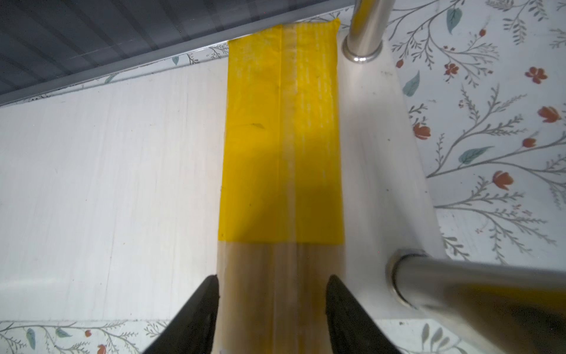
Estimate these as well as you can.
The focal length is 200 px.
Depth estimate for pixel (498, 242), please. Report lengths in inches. 6.5
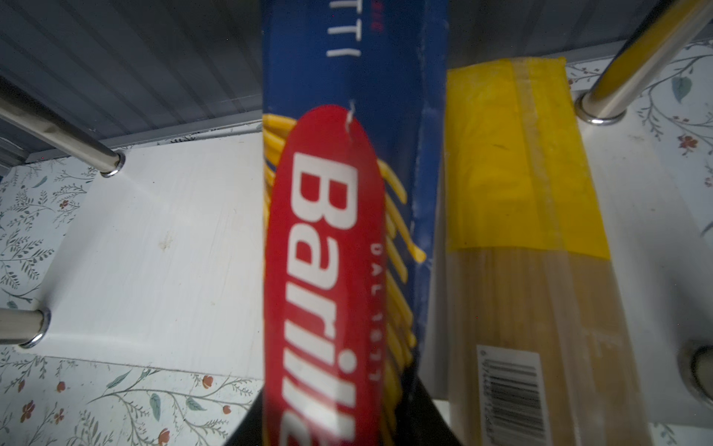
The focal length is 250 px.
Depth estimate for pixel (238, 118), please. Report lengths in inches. 15.6
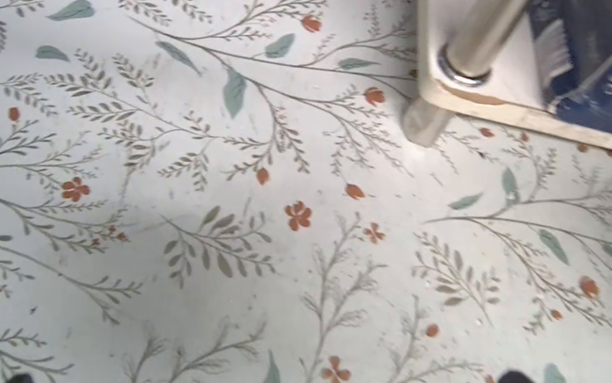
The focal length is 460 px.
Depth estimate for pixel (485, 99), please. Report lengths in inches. 10.1
